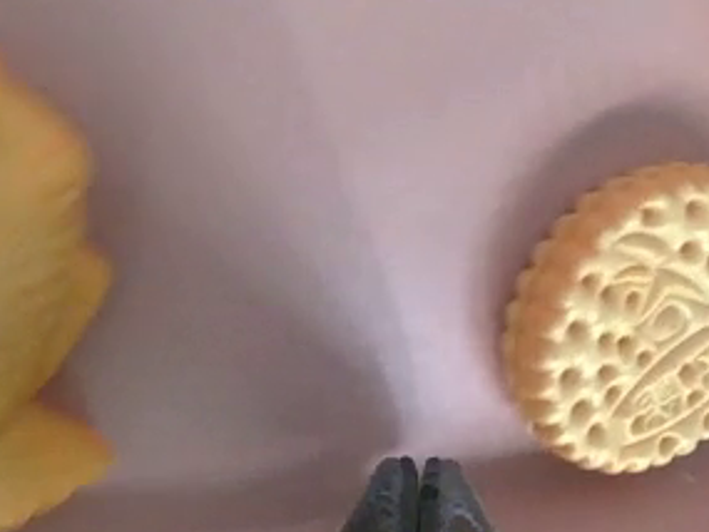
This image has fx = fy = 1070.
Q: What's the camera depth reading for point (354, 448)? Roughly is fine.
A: roughly 6 inches
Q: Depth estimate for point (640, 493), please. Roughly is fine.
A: roughly 7 inches
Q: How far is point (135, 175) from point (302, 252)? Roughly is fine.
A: roughly 1 inch
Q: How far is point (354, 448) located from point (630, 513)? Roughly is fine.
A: roughly 2 inches
